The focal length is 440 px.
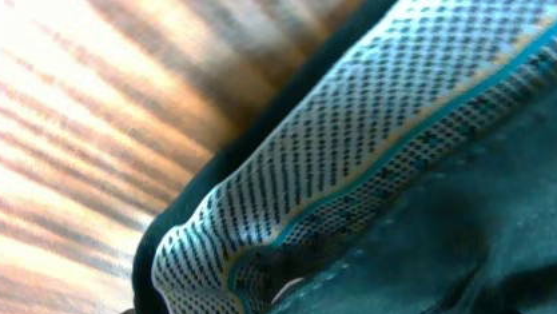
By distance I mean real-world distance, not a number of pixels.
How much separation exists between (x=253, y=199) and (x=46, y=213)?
44 millimetres

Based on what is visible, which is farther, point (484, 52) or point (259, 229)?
point (259, 229)

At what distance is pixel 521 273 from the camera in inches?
3.54

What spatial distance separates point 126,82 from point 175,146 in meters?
0.014

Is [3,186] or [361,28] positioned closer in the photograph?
[361,28]

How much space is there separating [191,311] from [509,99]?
0.216ft

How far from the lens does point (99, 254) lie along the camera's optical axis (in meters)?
0.102

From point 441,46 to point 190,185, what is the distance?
49mm

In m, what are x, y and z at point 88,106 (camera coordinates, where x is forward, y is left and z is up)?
(0.067, 0.027, 0.007)

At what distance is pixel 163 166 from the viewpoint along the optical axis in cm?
7.8

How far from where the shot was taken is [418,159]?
0.065 meters

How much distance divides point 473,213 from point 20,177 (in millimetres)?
78

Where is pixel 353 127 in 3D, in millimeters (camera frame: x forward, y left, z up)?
(63, -11, 4)

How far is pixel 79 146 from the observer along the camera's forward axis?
7.3cm

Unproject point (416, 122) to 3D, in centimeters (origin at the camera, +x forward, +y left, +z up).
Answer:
(6.2, -2.0, 0.5)

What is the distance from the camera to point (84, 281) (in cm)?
11.2

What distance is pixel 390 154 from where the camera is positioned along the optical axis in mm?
65

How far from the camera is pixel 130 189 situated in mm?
83

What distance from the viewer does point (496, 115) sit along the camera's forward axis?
0.060 meters
